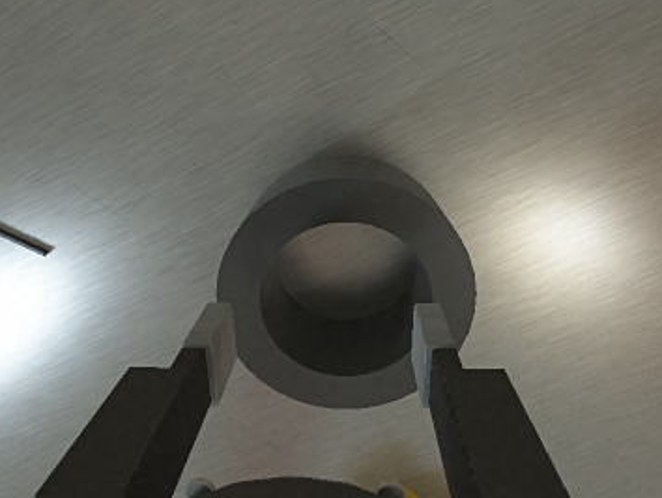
How far is point (582, 446) located from point (144, 115)?
A) 0.322 m
B) 0.158 m
=> A)
Please tell me the depth of point (42, 341) as seen from the camera.
A) 0.495 m
B) 0.077 m
C) 0.143 m
D) 0.266 m
=> D)
Is point (582, 446) at a shallower depth than point (144, 115)?
A) Yes
B) No
=> B)
Which one is deeper in the image, point (55, 454) or point (603, 248)?
A) point (55, 454)
B) point (603, 248)
=> A)
